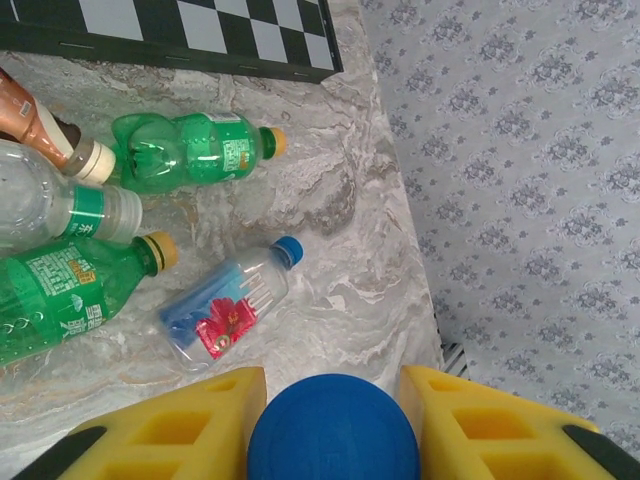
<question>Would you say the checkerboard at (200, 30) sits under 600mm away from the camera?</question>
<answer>Yep.</answer>
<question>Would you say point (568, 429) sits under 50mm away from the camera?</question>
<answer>Nope.</answer>
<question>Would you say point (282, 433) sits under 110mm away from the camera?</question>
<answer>Yep.</answer>
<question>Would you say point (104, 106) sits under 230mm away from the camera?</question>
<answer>Nope.</answer>
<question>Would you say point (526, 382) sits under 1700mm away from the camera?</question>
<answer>Yep.</answer>
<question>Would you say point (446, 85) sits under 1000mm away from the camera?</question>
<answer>Yep.</answer>
